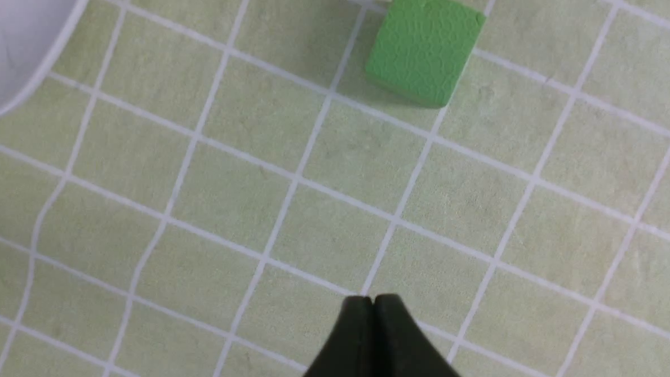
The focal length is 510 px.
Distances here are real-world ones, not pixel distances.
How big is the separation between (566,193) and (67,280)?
234mm

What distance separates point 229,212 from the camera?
238mm

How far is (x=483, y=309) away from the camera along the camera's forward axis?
0.765ft

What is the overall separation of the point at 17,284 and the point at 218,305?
96 millimetres

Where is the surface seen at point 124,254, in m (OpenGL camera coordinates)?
(-0.098, -0.031, -0.242)

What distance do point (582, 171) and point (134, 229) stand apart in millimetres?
205

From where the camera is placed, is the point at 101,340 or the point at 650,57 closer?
the point at 650,57

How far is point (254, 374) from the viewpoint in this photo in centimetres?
24.3

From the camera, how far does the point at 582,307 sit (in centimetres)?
23.0

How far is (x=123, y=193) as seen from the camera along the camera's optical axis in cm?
24.0

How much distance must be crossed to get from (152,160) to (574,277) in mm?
199

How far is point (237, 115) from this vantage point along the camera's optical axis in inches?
9.21

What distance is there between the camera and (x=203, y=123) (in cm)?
23.5

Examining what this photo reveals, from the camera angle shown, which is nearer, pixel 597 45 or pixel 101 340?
pixel 597 45

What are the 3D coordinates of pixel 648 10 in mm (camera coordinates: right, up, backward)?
(135, 76, -218)

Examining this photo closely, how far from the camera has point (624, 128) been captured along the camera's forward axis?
0.731 feet

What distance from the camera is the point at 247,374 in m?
0.243

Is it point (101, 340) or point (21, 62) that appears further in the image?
point (101, 340)

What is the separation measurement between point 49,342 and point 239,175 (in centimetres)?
12.3

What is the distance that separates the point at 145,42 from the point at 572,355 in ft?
0.790

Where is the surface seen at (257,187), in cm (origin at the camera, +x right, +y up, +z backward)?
(-3.6, 0.0, -23.6)
